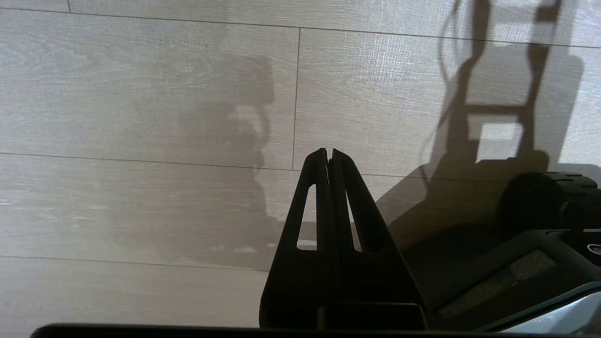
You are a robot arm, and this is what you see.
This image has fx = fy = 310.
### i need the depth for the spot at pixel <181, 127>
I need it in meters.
roughly 0.435 meters

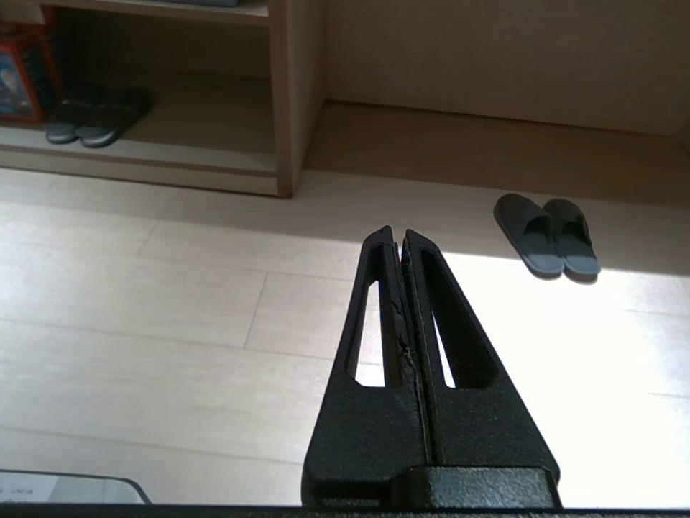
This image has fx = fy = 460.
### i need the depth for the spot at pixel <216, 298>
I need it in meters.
roughly 0.945 meters

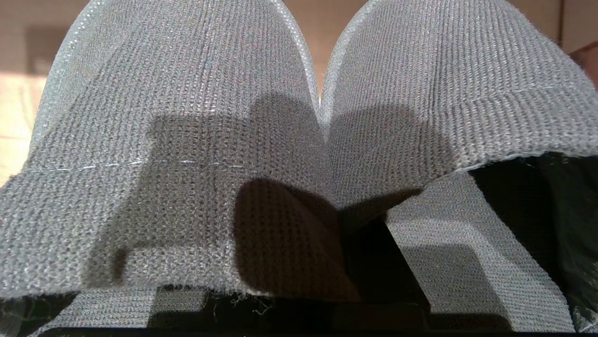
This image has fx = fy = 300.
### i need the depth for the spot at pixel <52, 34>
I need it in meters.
roughly 0.561 meters

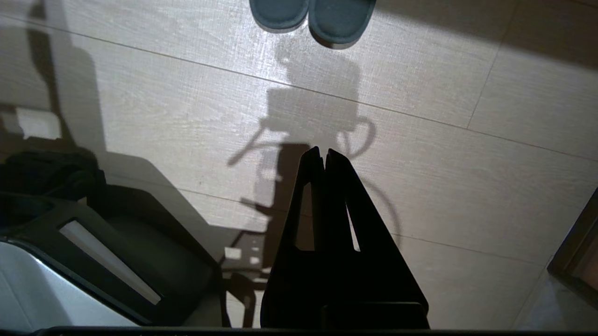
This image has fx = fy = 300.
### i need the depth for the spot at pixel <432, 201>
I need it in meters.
roughly 0.490 meters

